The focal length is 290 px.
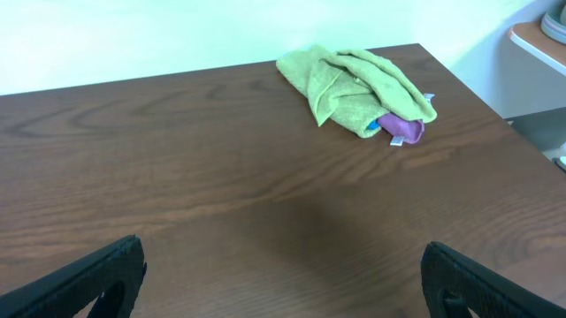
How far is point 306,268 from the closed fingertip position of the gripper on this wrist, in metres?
0.290

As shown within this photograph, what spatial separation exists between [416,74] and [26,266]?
75.9cm

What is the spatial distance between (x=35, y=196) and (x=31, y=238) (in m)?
0.067

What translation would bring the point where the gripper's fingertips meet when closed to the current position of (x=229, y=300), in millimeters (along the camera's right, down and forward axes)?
(-60, 133, 240)

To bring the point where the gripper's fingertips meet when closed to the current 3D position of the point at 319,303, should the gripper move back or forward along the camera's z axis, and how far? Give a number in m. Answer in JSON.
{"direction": "forward", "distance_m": 0.243}

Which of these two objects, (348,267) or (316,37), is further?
(316,37)

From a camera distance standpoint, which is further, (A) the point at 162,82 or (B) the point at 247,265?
(A) the point at 162,82

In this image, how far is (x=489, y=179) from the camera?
46.9 cm

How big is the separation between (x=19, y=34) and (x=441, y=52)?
0.981 meters

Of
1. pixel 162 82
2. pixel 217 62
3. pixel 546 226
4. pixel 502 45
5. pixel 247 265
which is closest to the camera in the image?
pixel 247 265

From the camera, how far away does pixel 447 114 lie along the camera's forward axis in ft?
1.856

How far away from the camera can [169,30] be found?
0.561 metres

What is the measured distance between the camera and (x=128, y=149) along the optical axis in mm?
466

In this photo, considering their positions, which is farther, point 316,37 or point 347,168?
point 316,37

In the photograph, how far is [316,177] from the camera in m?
0.452

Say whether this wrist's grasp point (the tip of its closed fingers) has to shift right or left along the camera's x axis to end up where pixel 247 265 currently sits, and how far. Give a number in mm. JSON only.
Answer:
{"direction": "left", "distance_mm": 42}

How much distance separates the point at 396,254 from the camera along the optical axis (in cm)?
38.0

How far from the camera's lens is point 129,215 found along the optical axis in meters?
0.395

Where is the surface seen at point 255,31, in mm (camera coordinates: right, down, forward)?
(-55, -271, 614)

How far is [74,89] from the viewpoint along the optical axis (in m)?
0.550

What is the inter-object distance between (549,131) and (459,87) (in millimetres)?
1374

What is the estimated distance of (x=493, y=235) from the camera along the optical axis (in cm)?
40.6

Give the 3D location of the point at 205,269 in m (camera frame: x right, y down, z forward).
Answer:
(-0.093, 0.140, 0.355)

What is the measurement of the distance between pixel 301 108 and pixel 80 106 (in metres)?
0.408

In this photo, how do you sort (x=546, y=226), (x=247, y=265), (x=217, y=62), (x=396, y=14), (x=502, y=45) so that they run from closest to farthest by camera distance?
(x=247, y=265), (x=546, y=226), (x=217, y=62), (x=396, y=14), (x=502, y=45)

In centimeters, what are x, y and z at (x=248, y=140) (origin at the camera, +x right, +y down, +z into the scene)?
(-5.6, -2.9, 49.3)

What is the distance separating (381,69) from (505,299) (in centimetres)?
52.7
